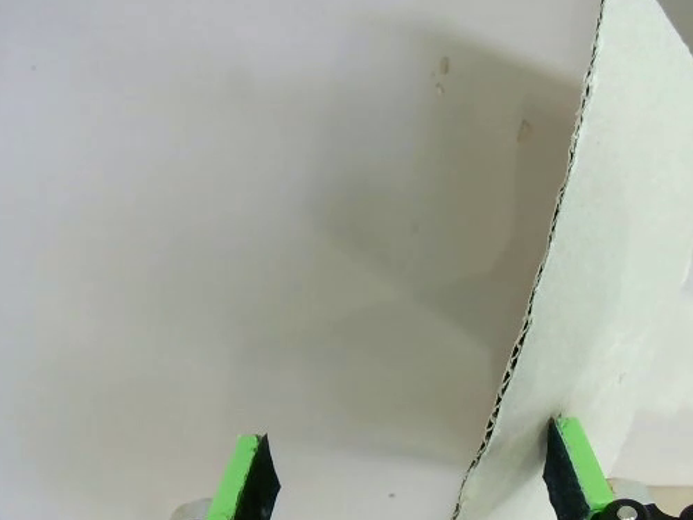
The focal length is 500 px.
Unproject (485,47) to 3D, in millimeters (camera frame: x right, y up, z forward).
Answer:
(77, 121, 260)

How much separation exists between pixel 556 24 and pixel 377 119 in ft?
0.405

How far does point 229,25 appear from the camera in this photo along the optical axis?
10.10 inches

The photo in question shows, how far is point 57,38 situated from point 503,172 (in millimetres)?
283

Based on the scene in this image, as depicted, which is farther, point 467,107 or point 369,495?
point 369,495

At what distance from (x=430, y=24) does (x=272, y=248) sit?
155 mm

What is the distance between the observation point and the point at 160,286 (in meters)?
0.285

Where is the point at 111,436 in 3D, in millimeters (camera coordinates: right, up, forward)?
(-163, -118, 305)

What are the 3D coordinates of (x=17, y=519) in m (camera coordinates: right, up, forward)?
(-0.286, -0.215, 0.323)

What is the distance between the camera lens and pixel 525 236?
28.2 centimetres

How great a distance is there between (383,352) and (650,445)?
0.224 m

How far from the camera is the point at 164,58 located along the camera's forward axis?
0.851 ft

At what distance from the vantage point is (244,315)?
0.948 ft

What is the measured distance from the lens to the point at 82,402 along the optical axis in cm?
30.0

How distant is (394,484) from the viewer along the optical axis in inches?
12.36

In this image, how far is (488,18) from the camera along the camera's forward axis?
10.10 inches

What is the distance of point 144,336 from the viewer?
291 mm

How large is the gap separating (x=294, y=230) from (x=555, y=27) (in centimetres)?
19.5

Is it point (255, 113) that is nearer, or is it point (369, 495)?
point (255, 113)

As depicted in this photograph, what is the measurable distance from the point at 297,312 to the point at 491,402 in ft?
0.445
